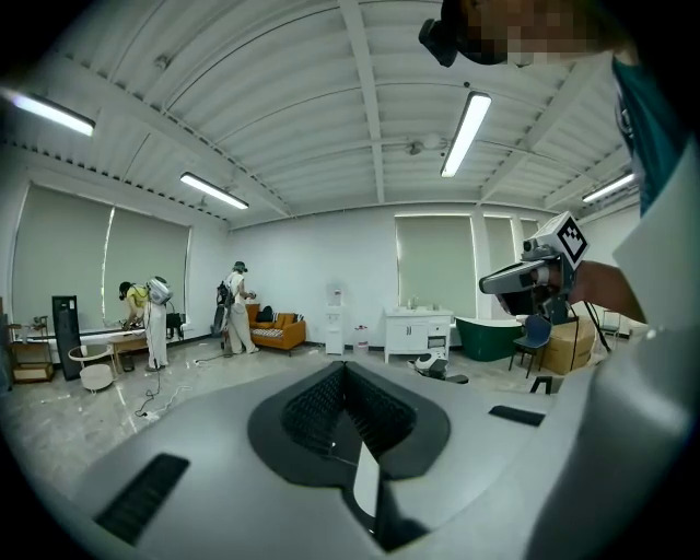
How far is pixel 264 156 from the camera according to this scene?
72.13 inches

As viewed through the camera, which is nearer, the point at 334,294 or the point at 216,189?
the point at 216,189

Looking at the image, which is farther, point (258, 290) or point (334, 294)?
point (258, 290)

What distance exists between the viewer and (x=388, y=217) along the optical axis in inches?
128.72

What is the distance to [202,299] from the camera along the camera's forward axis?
3258mm

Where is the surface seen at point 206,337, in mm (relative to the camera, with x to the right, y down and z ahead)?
(-3531, 1401, 3215)

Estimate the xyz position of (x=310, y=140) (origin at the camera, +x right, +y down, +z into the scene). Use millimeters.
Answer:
(-486, -1759, 1668)

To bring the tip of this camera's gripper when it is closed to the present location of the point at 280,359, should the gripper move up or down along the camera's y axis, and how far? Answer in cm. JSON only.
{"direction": "down", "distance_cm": 131.2}

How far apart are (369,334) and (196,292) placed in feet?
13.437

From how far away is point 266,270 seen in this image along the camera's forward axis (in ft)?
12.097

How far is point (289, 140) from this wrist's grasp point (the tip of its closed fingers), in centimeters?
247.4

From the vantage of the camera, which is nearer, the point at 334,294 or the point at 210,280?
the point at 334,294

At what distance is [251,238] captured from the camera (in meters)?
3.853

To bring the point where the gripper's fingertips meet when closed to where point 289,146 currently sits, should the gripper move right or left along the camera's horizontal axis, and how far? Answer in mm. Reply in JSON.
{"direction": "left", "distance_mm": 779}

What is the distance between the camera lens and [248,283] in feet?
12.388

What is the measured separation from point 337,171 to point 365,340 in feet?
9.789

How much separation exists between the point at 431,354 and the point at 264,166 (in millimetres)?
3777

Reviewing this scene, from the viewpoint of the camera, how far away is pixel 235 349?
2.645 metres

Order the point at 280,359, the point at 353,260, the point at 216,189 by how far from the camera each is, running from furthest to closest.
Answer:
the point at 353,260
the point at 280,359
the point at 216,189

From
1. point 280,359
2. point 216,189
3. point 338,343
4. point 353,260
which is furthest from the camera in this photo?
point 353,260

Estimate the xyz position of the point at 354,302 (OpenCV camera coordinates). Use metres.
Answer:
(0.118, 0.429, 3.260)

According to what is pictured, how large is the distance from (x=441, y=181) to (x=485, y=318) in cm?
279.8

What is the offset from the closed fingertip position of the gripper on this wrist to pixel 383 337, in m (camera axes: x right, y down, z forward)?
(0.667, 1.061, 3.005)

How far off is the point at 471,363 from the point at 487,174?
320.6 centimetres

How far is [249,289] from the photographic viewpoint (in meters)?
3.758

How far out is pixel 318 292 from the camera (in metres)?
3.404

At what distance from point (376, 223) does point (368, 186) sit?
2.557ft
